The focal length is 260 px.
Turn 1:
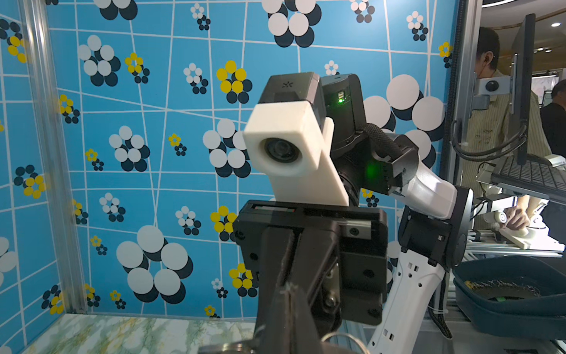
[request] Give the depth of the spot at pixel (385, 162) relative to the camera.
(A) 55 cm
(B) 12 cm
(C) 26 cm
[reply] (C)
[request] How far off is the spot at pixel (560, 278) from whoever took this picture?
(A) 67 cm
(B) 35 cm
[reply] (A)
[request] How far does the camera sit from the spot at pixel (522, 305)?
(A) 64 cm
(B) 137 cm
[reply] (A)
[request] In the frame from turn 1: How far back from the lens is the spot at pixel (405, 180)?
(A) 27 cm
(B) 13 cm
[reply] (A)
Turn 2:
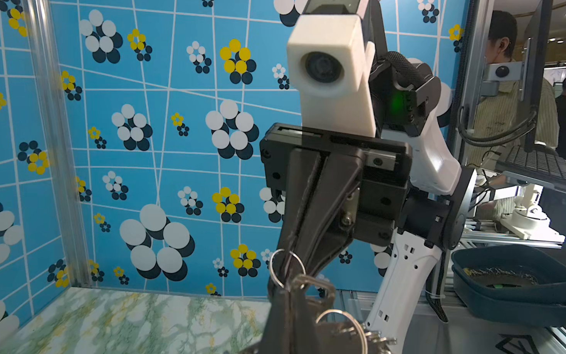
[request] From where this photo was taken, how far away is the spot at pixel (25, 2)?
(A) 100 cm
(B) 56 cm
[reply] (B)
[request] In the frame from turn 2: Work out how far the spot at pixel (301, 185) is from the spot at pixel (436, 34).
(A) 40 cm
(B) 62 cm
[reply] (B)
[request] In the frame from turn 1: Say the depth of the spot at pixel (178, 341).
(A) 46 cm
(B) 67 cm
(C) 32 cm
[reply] (B)
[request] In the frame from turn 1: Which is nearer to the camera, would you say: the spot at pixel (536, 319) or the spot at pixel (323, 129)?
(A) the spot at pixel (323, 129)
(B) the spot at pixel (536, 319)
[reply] (A)
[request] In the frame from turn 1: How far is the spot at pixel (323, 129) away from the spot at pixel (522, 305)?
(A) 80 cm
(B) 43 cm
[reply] (A)
